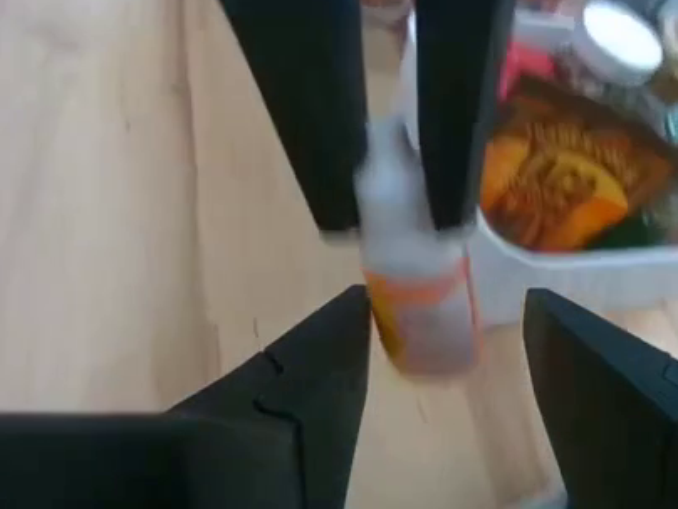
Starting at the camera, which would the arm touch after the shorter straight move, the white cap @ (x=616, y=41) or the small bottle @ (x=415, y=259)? the small bottle
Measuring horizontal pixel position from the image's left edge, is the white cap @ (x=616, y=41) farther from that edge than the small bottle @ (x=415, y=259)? yes
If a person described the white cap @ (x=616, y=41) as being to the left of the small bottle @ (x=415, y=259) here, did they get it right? no
